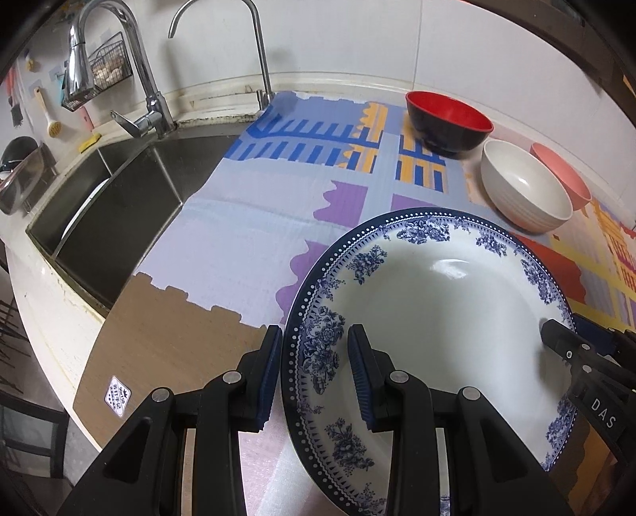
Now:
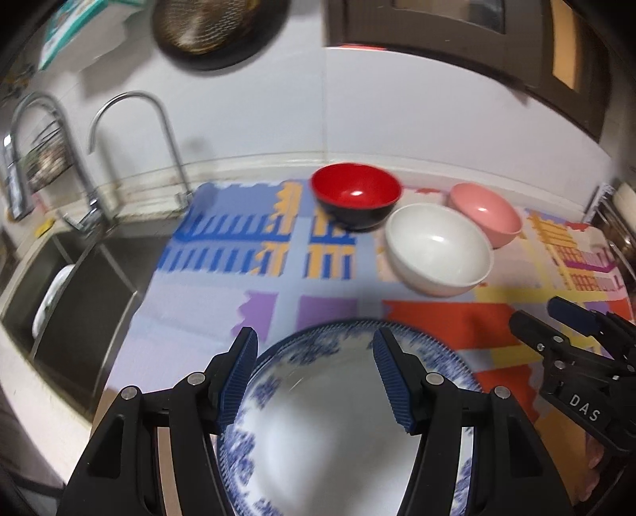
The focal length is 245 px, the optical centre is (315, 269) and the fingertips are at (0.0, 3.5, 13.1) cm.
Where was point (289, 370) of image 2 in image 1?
[398, 245]
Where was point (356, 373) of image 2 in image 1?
[463, 268]
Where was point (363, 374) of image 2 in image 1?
[470, 271]
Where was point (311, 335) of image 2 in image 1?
[419, 216]
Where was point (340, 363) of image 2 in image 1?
[449, 253]
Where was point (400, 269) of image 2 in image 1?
[492, 192]
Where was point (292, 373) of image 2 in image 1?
[399, 251]
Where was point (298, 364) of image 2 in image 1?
[407, 241]
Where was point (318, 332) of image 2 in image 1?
[426, 215]
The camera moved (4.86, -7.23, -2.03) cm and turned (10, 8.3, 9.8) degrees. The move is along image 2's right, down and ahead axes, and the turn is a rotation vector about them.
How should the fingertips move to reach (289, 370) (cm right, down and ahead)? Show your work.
In image 1: (398, 245)
Lens distortion: too large to triangulate
Depth by eye: about 18.6 cm
Right of the camera: about -2.1 cm
Down from the camera: about 8.2 cm
From the fingertips = (right, down, depth) - fingertips = (-2.1, 8.2, 18.6) - (0.0, 3.5, 13.1) = (-2.1, 4.7, 5.5) cm
Between the fingers? no
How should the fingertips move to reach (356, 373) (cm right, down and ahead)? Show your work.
In image 1: (463, 268)
Lens distortion: too large to triangulate
Depth by eye: about 18.9 cm
Right of the camera: about 3.4 cm
Down from the camera: about 8.7 cm
From the fingertips = (right, down, depth) - fingertips = (3.4, 8.7, 18.9) - (0.0, 3.5, 13.1) = (3.4, 5.2, 5.8) cm
Between the fingers? no
